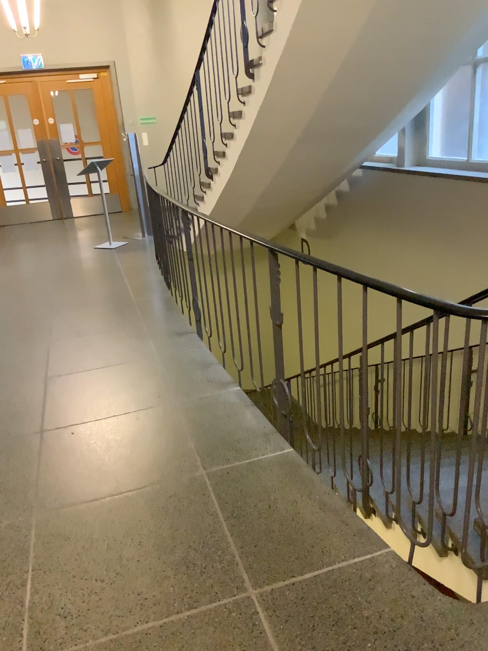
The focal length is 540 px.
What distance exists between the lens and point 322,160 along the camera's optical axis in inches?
192

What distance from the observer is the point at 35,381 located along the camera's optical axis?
333 cm

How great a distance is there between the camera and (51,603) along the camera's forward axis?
5.69 feet

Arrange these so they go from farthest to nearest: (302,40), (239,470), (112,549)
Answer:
(302,40) → (239,470) → (112,549)

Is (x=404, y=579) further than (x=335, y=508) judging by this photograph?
No

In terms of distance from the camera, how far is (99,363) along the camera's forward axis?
3500 mm

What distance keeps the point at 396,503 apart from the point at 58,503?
137 centimetres

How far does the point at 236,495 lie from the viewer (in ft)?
7.07

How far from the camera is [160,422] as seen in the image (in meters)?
2.75

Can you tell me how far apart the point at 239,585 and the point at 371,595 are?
413 millimetres

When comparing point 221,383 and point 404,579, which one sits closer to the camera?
point 404,579

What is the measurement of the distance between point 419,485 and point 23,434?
1.91 m

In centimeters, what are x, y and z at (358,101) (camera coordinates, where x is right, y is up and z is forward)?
(85, 160, 398)

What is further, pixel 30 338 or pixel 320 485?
pixel 30 338

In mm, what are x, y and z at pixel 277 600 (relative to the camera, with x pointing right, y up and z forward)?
(105, -869, 1666)

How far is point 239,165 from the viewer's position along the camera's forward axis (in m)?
4.95

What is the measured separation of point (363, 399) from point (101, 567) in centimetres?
129

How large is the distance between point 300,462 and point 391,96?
295 centimetres

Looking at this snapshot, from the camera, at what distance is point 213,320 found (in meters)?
3.29

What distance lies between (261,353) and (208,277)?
2.49ft

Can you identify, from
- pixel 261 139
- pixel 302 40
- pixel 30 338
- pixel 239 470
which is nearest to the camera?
pixel 239 470

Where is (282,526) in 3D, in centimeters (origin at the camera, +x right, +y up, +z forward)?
(14, -76, 197)

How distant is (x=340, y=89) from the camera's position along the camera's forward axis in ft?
12.4
